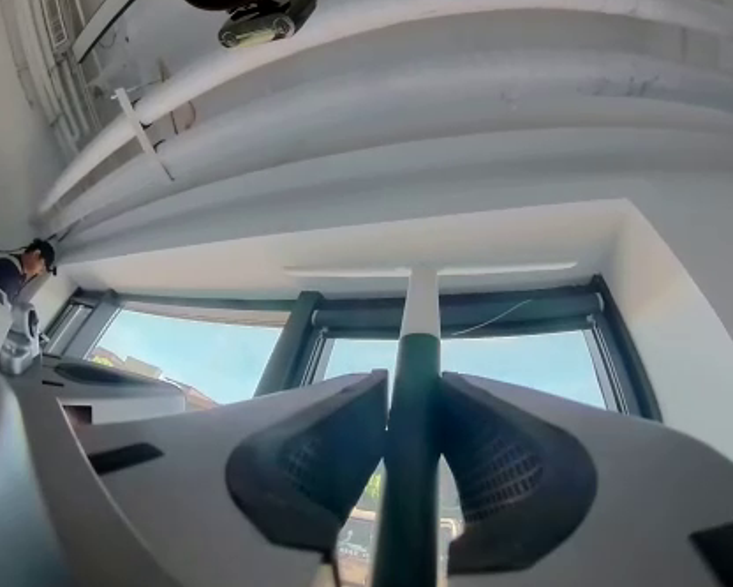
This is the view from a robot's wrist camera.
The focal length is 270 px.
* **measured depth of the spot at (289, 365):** 28.4 inches.
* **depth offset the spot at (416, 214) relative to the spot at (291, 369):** -6.1 inches.
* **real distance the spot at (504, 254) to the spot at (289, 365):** 24.6 inches.
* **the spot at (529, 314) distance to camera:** 23.6 inches.
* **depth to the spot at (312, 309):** 32.9 inches.
